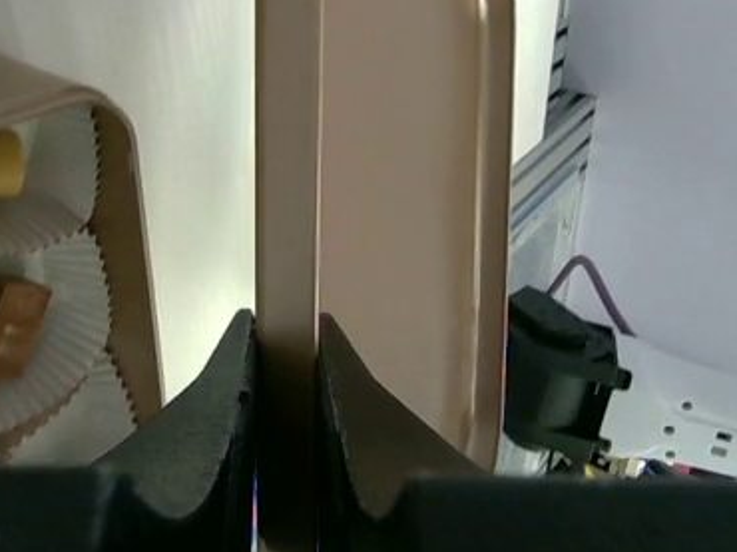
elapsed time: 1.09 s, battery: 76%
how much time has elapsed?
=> 1.09 s
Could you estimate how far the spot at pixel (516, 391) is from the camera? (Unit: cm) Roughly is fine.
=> 50cm.
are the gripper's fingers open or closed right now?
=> they're nearly closed, pinching the edge of a tan piece between them.
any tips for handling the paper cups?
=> go gently, the thin paper crushes easily
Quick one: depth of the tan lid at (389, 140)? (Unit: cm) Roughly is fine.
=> 20cm.
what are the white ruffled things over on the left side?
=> pleated paper cups
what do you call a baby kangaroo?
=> a baby kangaroo is called a joey.
